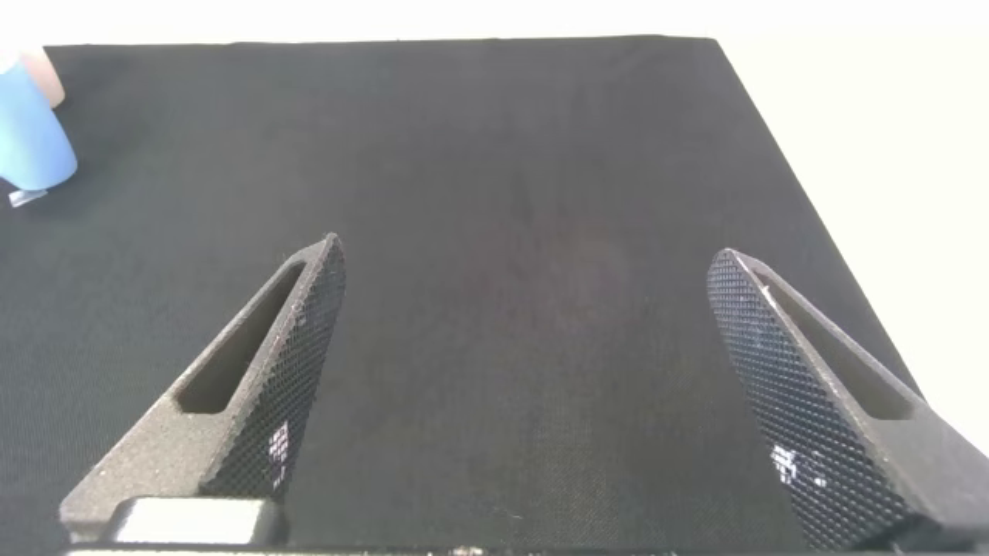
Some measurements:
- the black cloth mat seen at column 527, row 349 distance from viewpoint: 13 in
